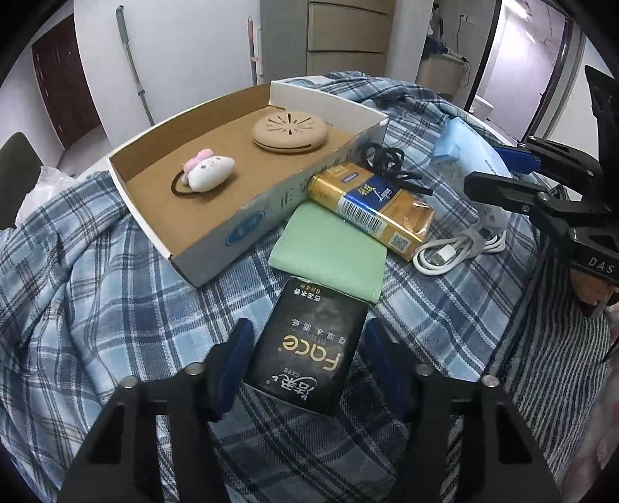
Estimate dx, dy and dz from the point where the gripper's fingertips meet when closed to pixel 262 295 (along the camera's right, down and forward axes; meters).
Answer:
(-0.029, -0.013, 0.016)

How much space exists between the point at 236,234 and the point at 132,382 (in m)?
0.10

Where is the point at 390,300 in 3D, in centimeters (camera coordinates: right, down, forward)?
(5.2, 2.4, 14.3)

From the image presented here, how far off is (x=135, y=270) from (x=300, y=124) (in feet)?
0.71

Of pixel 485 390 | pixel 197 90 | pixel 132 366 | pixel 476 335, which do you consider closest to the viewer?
pixel 485 390

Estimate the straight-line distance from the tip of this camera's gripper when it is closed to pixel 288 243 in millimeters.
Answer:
52

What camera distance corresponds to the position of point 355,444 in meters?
0.10

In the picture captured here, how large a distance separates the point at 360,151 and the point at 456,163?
0.10 meters

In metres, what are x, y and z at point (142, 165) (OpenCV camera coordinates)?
(-0.185, -0.106, 0.201)

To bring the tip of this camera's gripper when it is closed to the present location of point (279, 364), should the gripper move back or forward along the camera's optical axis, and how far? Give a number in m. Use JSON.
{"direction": "back", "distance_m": 0.026}

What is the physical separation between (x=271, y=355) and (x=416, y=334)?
8.8 cm

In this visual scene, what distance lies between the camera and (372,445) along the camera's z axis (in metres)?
0.10

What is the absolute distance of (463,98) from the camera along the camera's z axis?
1.59m

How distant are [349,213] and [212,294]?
0.341ft

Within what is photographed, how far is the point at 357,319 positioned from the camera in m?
0.12

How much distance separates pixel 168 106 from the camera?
896 mm

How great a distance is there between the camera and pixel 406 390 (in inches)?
2.67

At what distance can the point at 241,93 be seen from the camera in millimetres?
244

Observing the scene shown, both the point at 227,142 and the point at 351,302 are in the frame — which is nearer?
the point at 351,302

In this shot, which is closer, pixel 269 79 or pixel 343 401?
pixel 343 401

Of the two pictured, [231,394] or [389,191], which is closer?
[231,394]

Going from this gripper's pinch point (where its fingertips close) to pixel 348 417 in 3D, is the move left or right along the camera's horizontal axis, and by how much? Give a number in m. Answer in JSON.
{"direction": "right", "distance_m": 0.022}

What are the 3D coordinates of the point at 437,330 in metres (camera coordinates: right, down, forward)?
(0.083, 0.045, 0.134)

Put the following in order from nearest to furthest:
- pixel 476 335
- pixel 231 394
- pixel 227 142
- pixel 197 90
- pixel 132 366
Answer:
pixel 231 394
pixel 132 366
pixel 476 335
pixel 227 142
pixel 197 90

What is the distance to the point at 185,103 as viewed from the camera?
952mm

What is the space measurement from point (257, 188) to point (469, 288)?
191 millimetres

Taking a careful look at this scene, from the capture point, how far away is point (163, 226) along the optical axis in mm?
165
